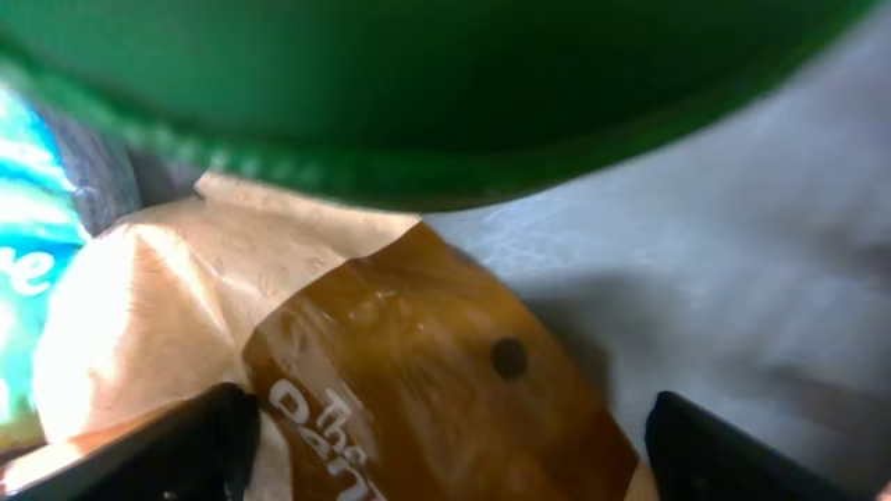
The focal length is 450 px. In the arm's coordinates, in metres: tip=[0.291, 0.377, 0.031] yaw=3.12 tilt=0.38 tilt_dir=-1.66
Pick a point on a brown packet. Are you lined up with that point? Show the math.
Brown packet: pixel (301, 298)
Where the gripper would land: (443, 412)
Gap right in the image ~ -0.028 m
Gap up in the image ~ 0.025 m
Image right, in the arm's axes = (cos(yaw), sin(yaw)) = (cos(3.12), sin(3.12)) = (-1.000, 0.022)
Image up, in the arm's axes = (-sin(yaw), cos(yaw)) = (-0.022, -1.000)
Move = gap right * image right + gap up * image up = -0.028 * (-1.000, 0.022) + 0.025 * (-0.022, -1.000) = (0.027, -0.026) m
Target = tip + move = (0.291, 0.377) + (0.027, -0.026) = (0.318, 0.351) m
Length of the move = sqrt(0.027**2 + (-0.026)**2) = 0.037 m
Lined up (within 0.02 m)? 0.037 >= 0.02, so no
